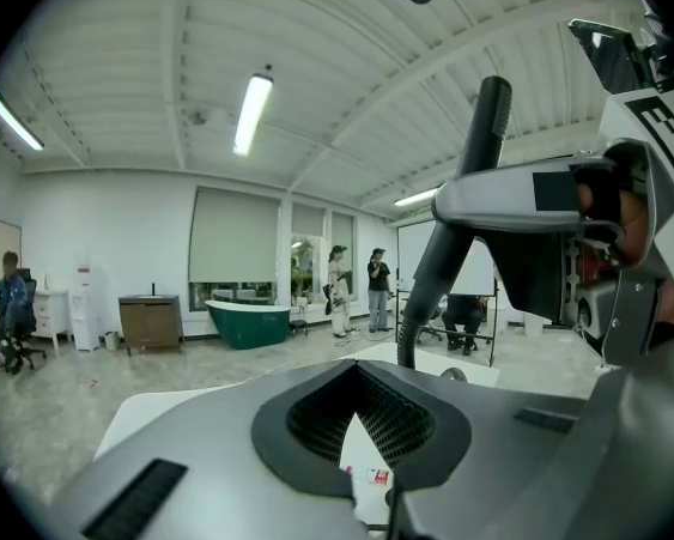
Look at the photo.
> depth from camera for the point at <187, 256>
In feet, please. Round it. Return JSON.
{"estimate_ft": 8}
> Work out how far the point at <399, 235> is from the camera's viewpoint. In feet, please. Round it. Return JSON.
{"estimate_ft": 8}
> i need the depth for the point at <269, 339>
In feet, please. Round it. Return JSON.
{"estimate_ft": 8}
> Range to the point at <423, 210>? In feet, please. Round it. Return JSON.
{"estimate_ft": 13}
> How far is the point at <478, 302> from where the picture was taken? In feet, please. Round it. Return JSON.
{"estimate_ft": 6}
